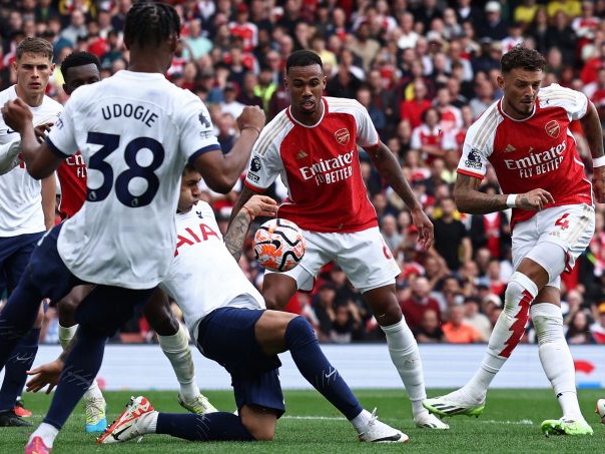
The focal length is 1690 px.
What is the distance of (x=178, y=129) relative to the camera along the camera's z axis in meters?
8.83

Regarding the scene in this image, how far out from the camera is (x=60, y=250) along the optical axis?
9.17m

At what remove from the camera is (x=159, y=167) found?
8852 mm

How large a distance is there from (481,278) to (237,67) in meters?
7.98

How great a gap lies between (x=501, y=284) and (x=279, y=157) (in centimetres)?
1399

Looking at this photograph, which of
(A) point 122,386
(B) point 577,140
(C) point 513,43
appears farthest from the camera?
(C) point 513,43

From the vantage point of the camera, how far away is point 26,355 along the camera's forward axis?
45.4 feet

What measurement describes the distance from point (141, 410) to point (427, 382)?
1339cm

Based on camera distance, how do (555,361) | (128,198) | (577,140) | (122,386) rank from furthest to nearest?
(577,140) → (122,386) → (555,361) → (128,198)

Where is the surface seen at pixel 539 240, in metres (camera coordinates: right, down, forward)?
(1.81, 0.10, 12.93)

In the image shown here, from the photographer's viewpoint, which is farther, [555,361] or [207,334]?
[555,361]

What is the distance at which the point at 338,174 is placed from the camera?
13.4 meters

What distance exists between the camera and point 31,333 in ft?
46.0

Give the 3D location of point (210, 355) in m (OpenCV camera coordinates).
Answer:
(-0.56, 0.78, 10.26)

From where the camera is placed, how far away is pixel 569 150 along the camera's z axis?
43.3 ft

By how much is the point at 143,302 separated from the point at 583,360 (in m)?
14.7

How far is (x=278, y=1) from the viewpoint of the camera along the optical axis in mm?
38937

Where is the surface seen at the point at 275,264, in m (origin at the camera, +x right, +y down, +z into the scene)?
(-0.18, 0.25, 11.60)

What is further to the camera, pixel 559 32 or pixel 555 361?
pixel 559 32

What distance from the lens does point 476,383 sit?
1294cm

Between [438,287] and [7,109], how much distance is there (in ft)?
58.3

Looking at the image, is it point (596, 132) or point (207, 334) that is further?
point (596, 132)

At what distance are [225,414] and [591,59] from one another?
87.2ft
